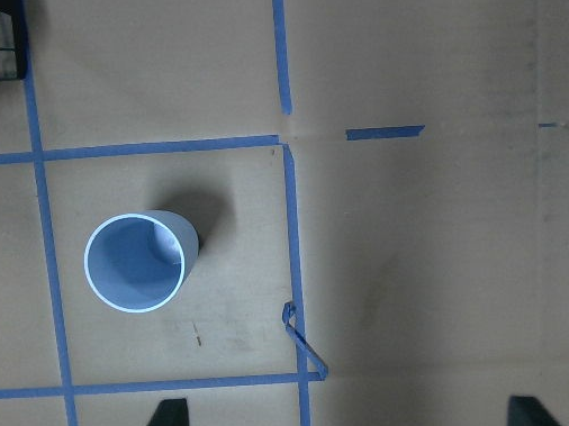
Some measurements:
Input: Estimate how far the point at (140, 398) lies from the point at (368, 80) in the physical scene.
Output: approx. 15.3 inches
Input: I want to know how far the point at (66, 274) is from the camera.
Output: approx. 20.7 inches
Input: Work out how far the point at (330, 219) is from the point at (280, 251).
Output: approx. 2.3 inches
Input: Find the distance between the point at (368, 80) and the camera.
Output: approx. 18.9 inches
